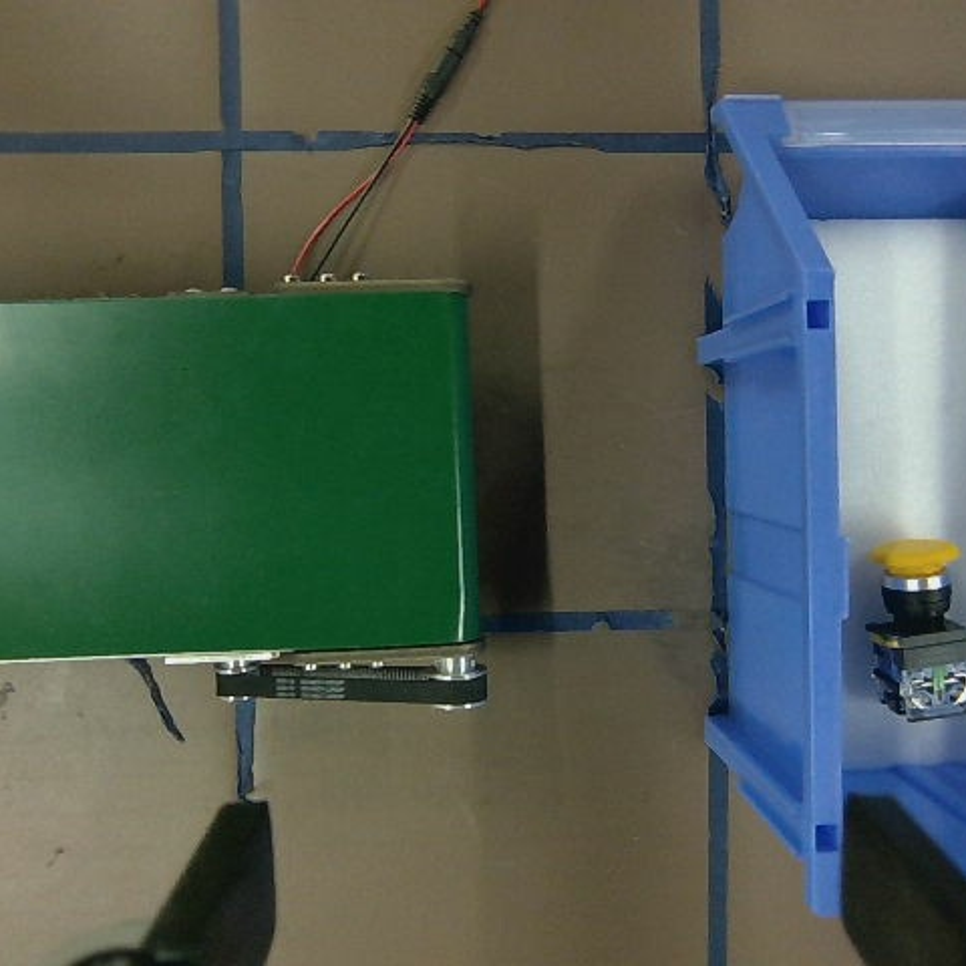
Is the yellow button at [906, 558] at a distance of less than 5 inches from the tips of the gripper fingers?
[A] No
[B] Yes
A
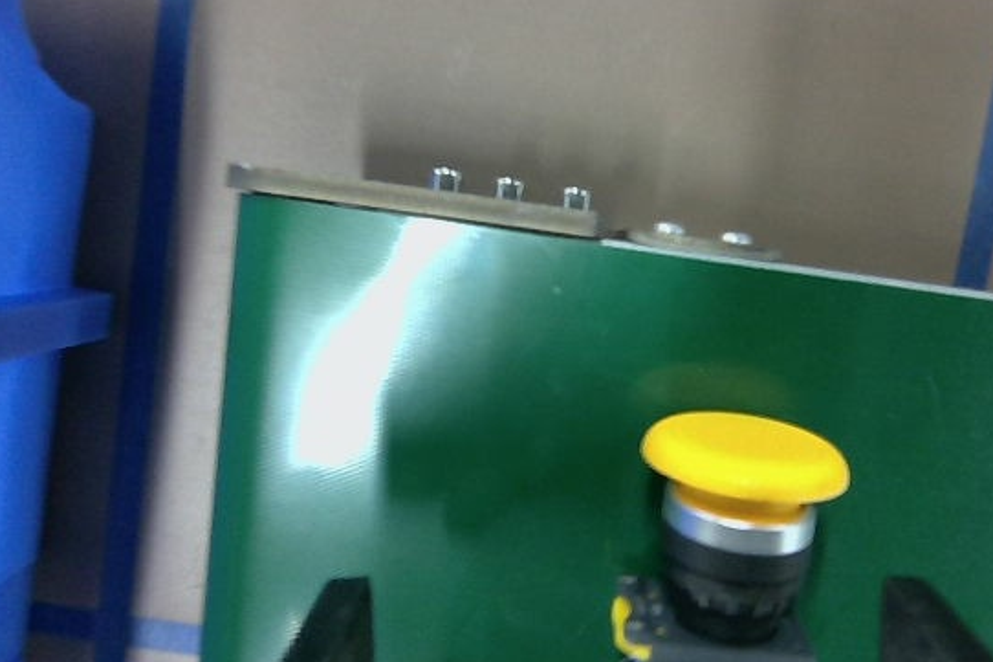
Is the yellow button at [741, 457] at a distance of less than 0.62 inches from the tips of the gripper fingers?
[A] Yes
[B] No
B
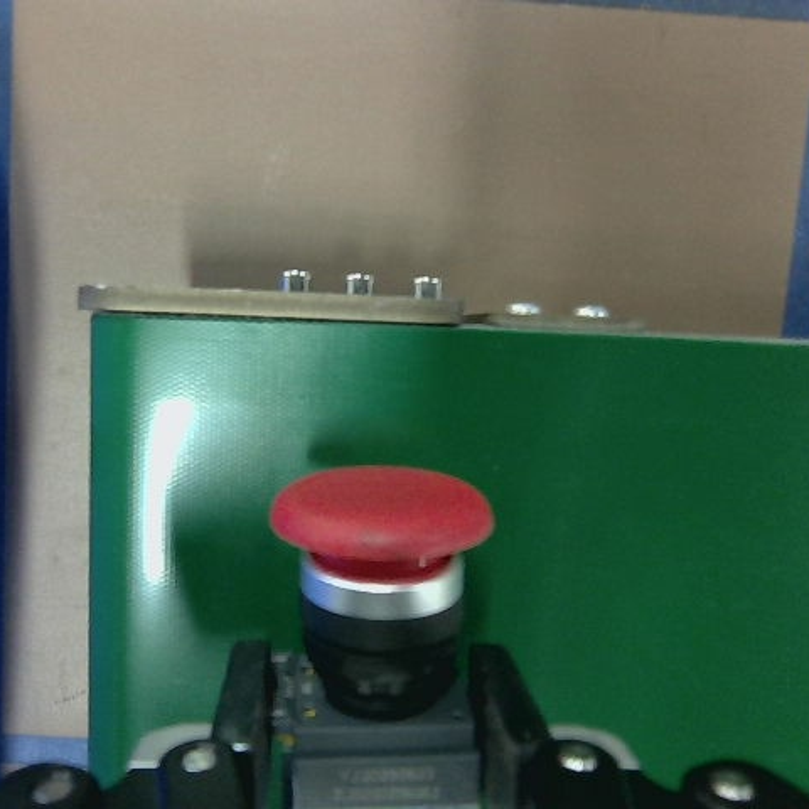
Is the red button at [407, 518] at a distance of less than 2.3 inches from the tips of the gripper fingers?
[A] Yes
[B] No
A
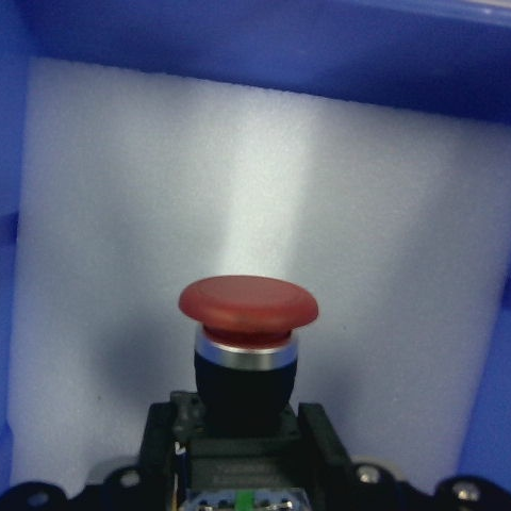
Is the red button at [262, 308] at a distance of less than 1 inch from the tips of the gripper fingers?
[A] Yes
[B] No
B
